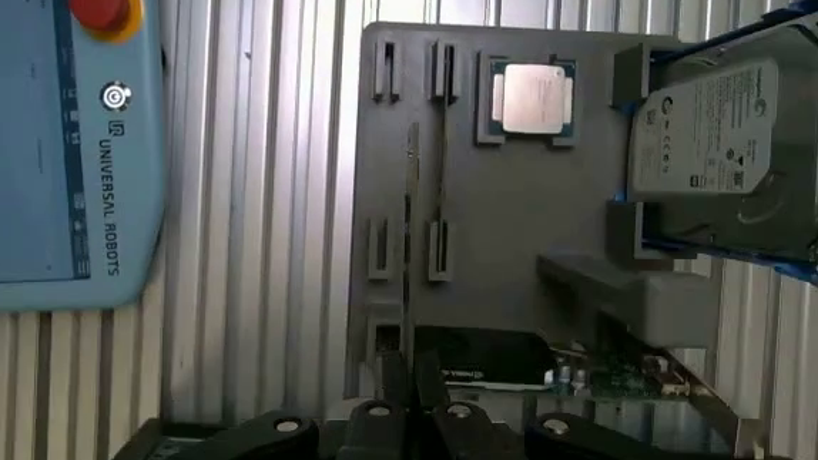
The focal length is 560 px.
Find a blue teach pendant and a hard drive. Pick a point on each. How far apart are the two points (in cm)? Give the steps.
Blue teach pendant: at (23, 77), depth ≈ 32.2 cm
Hard drive: at (707, 134), depth ≈ 27.8 cm
Gap in the image plane ≈ 37.1 cm
Depth gap = 32.2 − 27.8 = 4.4 cm
Total distance = √(gap in the image plane² + depth gap²) = √(37.1² + 4.4²) = 37.4 cm
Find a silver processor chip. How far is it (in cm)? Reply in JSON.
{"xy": [536, 98], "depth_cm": 34.3}
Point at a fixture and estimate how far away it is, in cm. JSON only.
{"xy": [508, 220], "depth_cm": 35.7}
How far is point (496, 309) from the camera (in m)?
0.356
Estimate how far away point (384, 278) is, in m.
0.354
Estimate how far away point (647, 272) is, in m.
0.234
